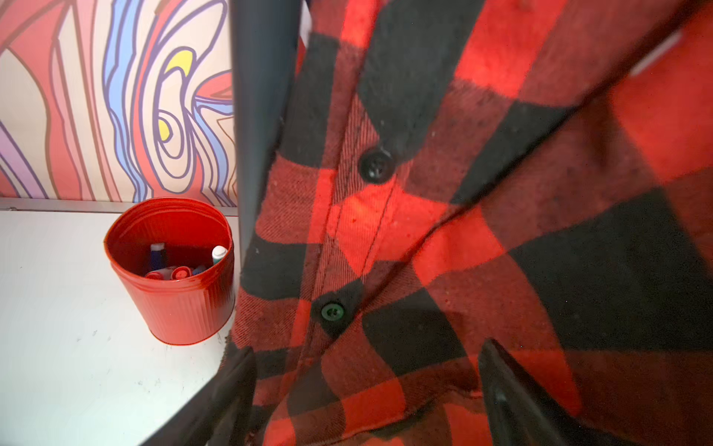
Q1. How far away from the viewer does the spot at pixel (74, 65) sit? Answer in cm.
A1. Roughly 30.4 cm.

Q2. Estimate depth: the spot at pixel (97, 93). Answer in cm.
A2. The depth is 32.9 cm.

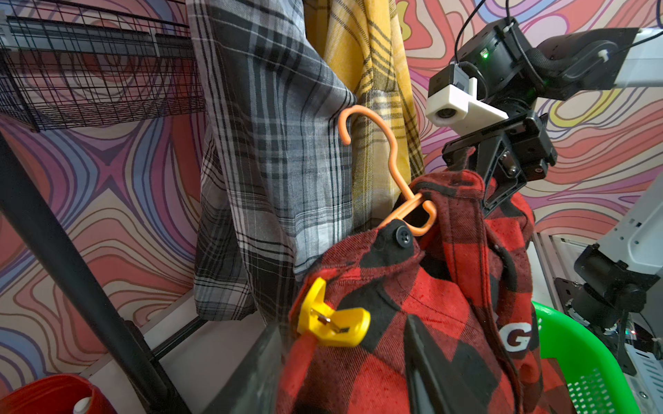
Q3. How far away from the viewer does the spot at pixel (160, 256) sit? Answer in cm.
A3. Roughly 48.0 cm.

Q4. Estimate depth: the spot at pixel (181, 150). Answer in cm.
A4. The depth is 47.6 cm.

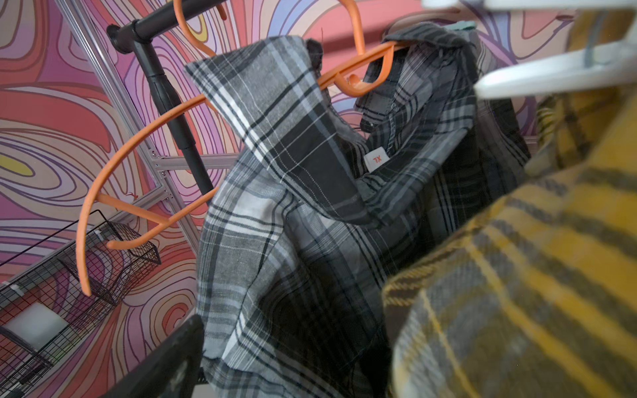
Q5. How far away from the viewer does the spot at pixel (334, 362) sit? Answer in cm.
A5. Roughly 6.8 cm.

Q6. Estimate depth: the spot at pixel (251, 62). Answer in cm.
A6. The depth is 12.3 cm.

